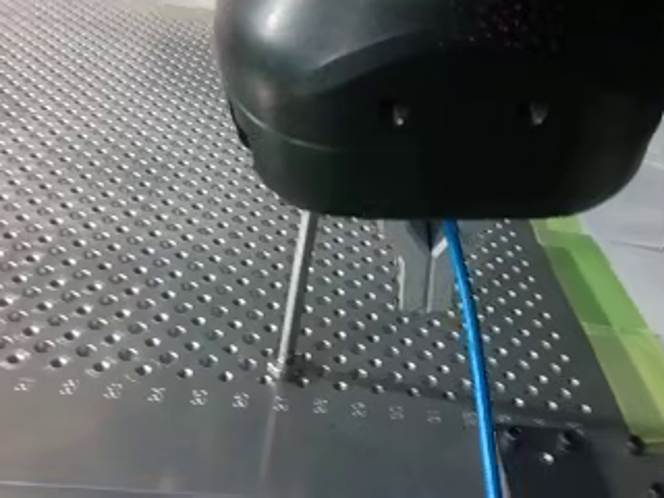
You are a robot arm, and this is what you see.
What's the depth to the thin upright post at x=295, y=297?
12.1 inches

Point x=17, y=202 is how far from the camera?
16.8 inches

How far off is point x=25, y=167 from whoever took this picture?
18.2 inches

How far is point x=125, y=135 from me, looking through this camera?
20.7 inches

